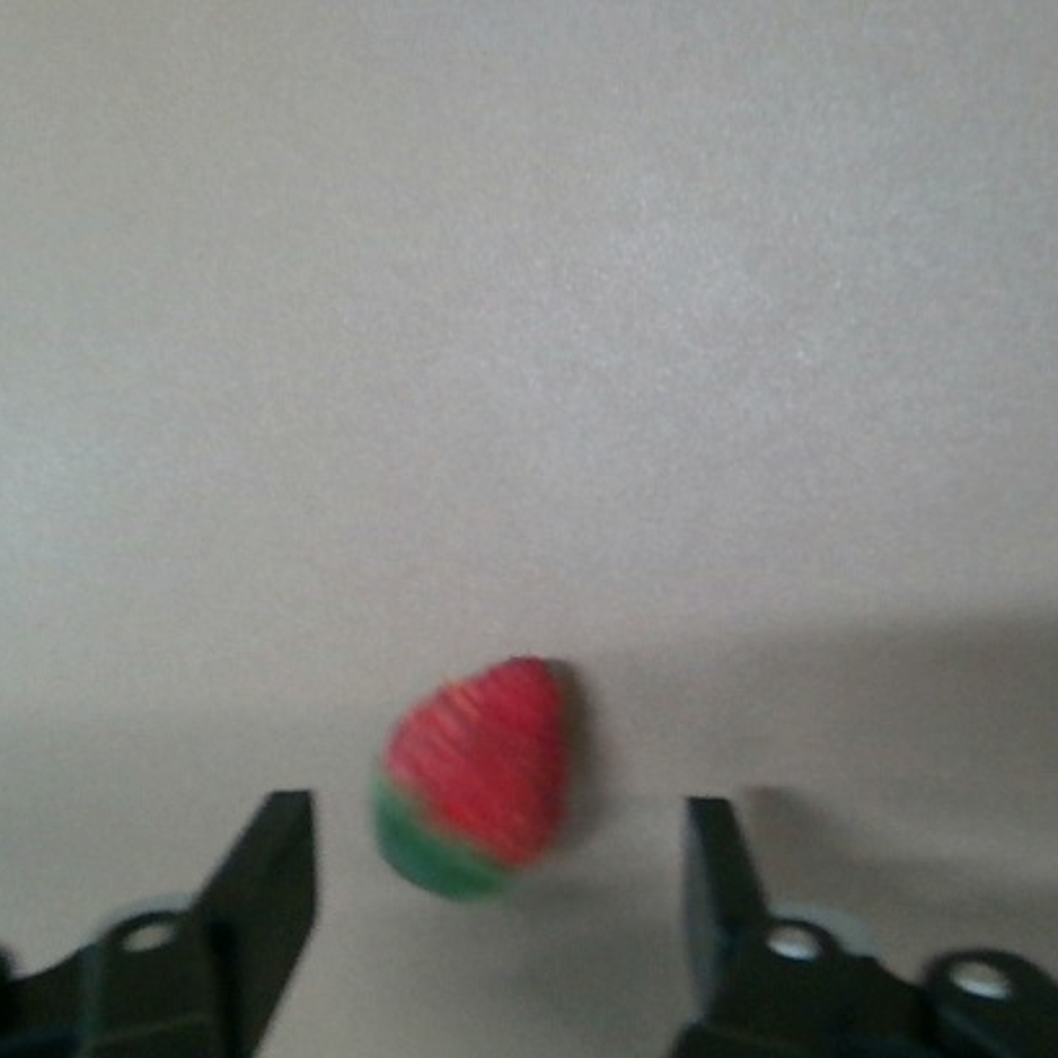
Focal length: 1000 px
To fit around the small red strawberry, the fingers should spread 3 centimeters.
